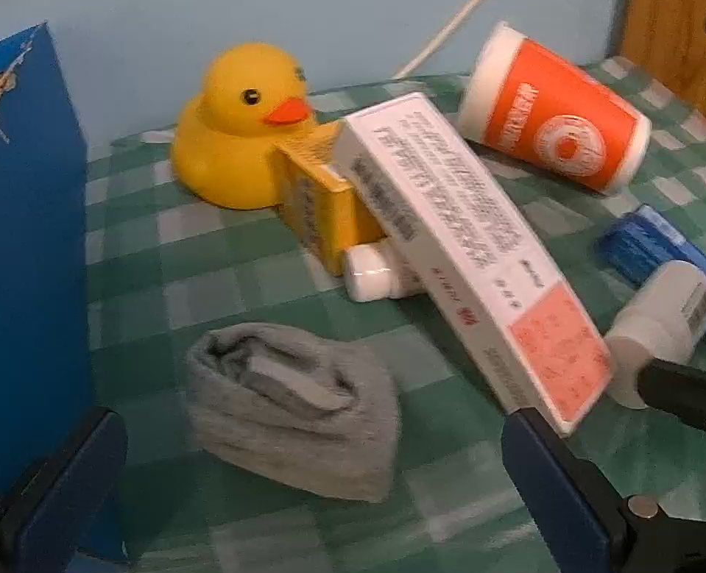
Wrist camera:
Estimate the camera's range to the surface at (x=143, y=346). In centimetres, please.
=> 18.5
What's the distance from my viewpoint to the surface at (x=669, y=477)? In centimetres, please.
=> 14.3
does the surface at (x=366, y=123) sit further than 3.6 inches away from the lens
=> Yes.
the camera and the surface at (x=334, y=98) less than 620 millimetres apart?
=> Yes.
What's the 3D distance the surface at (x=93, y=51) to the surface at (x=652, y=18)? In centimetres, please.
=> 54.2
